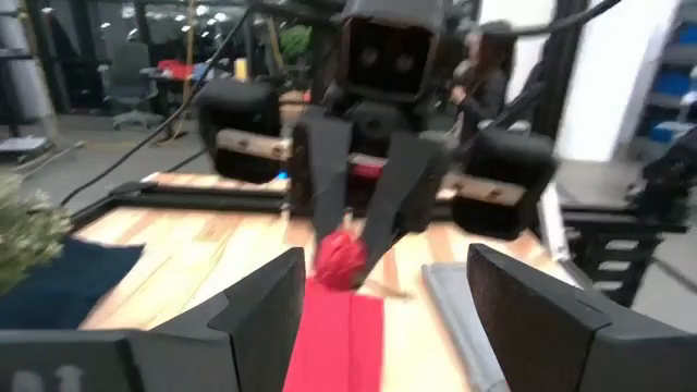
Query: i need the depth for the point at <338, 315>
Result: Looking through the camera, the point at <338, 315> is about 0.375 m away.
Query: Tell me by how much the point at <622, 66> is farther from the camera than the point at <356, 255>.
Result: From the camera, the point at <622, 66> is more distant than the point at <356, 255> by 3.369 m.
Query: Is the point at <329, 320> nearer to the point the photo was taken from than the point at <110, 58>?
Result: Yes
Query: I'm wondering how far the point at <464, 244> is from the point at <329, 320>.
Result: The distance of the point at <329, 320> from the point at <464, 244> is about 0.276 m.
Query: Kindly provide the distance between the point at <110, 58> and the point at <188, 63>.
Result: As the crow flies, the point at <110, 58> to the point at <188, 63> is 1.230 m.
Query: which one closer to camera, the point at <188, 63> or the point at <464, 244>?
Result: For the point at <188, 63> versus the point at <464, 244>, closer to the camera is the point at <464, 244>.
